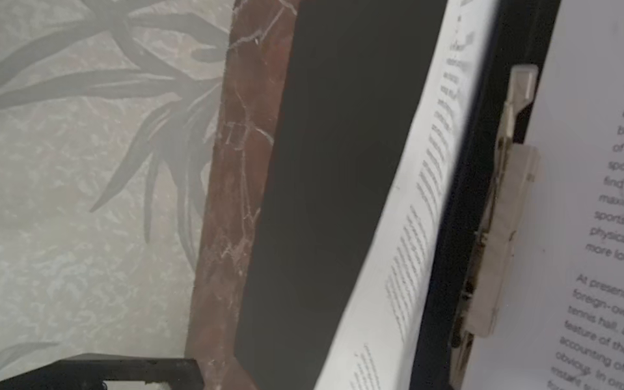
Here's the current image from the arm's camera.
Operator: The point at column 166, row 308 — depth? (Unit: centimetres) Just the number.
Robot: 64.8
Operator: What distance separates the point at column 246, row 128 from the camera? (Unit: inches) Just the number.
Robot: 19.0
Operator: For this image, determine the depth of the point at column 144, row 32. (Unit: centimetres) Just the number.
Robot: 62.5
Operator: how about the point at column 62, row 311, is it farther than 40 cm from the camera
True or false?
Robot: True.
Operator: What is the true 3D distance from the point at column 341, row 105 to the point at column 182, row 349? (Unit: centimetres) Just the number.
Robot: 48.1
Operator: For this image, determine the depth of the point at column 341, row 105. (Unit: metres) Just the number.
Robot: 0.318
